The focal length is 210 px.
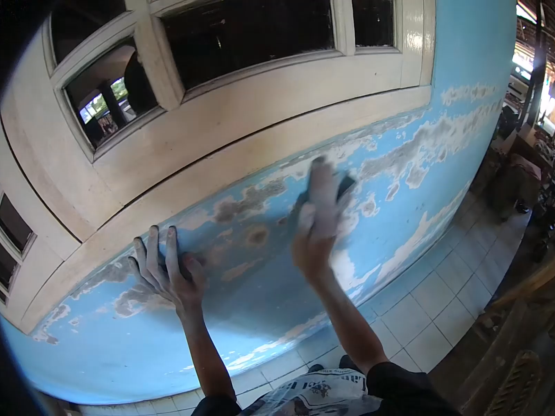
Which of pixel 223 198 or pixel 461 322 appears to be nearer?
pixel 223 198

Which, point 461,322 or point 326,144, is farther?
point 461,322

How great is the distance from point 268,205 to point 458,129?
573mm

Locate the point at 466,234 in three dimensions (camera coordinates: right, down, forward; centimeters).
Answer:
(171.8, 24.1, 138.0)

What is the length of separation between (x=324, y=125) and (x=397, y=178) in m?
0.261

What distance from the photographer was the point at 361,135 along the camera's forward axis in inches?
11.11

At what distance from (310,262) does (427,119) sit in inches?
14.14

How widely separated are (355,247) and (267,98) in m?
0.459

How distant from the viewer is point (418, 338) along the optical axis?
1017 mm

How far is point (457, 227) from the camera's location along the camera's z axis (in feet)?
4.701

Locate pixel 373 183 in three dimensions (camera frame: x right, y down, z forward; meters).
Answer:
(0.181, -0.047, 0.377)

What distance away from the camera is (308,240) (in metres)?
0.299

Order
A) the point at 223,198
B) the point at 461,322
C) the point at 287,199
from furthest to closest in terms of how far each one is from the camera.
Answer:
the point at 461,322 → the point at 287,199 → the point at 223,198

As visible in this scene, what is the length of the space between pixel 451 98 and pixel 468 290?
164.4 centimetres

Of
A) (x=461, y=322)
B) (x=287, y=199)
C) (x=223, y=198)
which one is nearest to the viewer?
(x=223, y=198)

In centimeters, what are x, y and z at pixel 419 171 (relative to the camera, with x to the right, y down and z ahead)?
(35.1, -9.6, 44.1)

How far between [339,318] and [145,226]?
33.3cm

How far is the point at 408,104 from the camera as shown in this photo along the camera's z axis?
10.95 inches

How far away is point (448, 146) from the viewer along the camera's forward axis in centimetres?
44.3

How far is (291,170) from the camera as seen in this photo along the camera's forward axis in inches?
10.68

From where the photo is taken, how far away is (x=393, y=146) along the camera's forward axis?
1.079 ft

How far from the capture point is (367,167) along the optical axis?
0.335 meters
